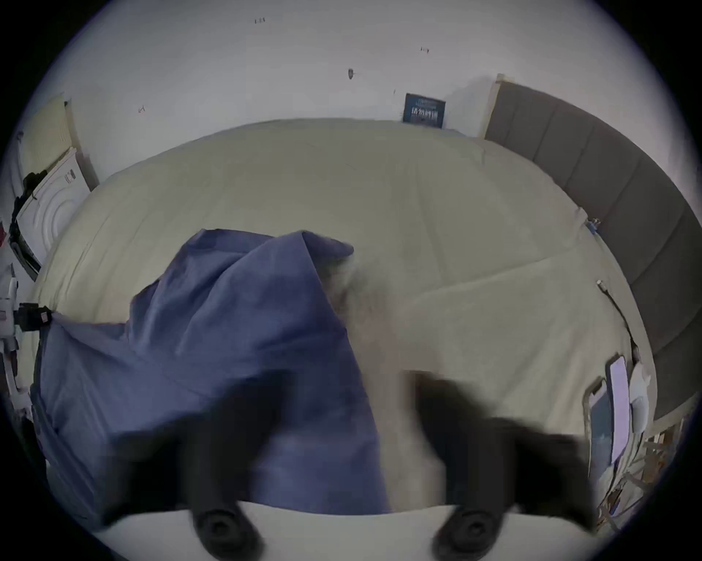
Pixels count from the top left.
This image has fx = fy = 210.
Taking the point at 392,344 as the reference, the point at 492,187 is farther away by 0.149 m.
Between the point at 309,109 and the point at 432,344, the more distant from the lens is the point at 309,109.
The scene depth at the point at 407,387 is 0.122 m.
The photo places the point at 430,324 at a depth of 0.148 m.
The photo places the point at 289,142 at a depth of 0.379 m.
